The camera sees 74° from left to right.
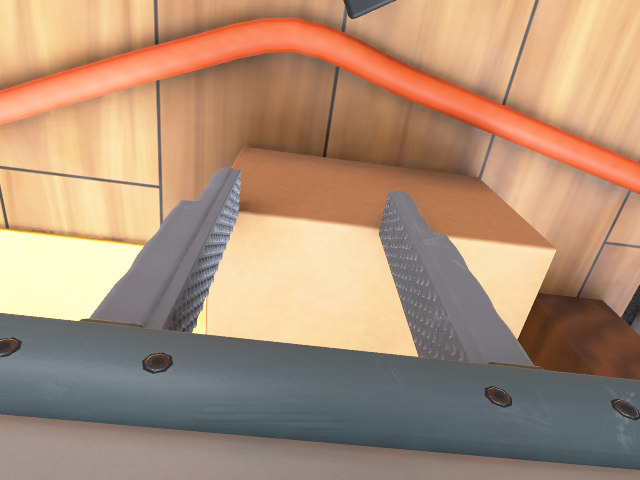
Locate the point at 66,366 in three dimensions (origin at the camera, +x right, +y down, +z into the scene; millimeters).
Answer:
(-40, 20, 67)

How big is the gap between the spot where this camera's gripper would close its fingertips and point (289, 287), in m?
0.050

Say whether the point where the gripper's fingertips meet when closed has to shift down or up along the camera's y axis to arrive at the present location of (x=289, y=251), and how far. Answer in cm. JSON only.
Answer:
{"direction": "down", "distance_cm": 2.4}

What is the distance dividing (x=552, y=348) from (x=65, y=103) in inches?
15.55

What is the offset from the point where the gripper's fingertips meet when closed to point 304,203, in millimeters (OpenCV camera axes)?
(-5, -2, 21)

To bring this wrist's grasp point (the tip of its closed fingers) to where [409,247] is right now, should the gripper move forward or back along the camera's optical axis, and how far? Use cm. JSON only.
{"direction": "back", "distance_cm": 5.0}

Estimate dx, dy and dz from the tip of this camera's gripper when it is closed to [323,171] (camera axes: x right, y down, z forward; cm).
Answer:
(0.6, -2.8, 7.6)

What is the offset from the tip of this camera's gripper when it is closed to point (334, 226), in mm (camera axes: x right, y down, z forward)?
(11, 11, 6)

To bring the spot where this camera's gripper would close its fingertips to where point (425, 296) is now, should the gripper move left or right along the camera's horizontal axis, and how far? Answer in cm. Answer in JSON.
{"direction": "right", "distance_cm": 3.7}

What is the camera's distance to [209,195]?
0.538 feet

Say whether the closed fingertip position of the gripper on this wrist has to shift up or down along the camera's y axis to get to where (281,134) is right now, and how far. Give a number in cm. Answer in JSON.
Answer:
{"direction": "up", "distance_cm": 5.8}

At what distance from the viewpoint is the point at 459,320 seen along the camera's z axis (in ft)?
0.376

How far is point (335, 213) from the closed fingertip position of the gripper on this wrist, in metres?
0.019

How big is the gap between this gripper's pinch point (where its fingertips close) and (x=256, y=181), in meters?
0.056

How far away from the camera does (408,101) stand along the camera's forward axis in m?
0.300

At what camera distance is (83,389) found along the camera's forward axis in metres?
0.063

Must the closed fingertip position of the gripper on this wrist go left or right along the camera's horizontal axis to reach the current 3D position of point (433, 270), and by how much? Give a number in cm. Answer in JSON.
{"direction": "right", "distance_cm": 4.0}

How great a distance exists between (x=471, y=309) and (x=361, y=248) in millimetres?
103

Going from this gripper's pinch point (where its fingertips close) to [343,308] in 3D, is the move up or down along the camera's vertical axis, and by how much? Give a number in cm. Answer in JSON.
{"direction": "down", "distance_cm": 5.6}

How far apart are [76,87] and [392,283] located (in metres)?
0.233
